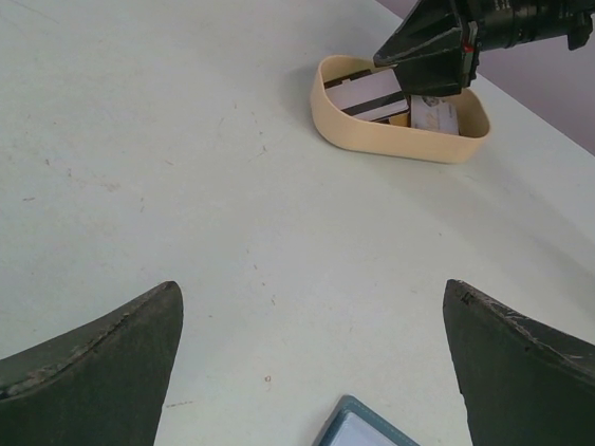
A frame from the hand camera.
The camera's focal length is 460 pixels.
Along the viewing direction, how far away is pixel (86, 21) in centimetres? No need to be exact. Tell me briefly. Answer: Approximately 47 cm.
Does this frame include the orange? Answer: No.
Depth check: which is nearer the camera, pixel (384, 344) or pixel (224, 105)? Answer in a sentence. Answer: Pixel (384, 344) is in front.
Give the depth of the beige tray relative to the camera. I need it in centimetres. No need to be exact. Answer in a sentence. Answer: It's 44 cm away.
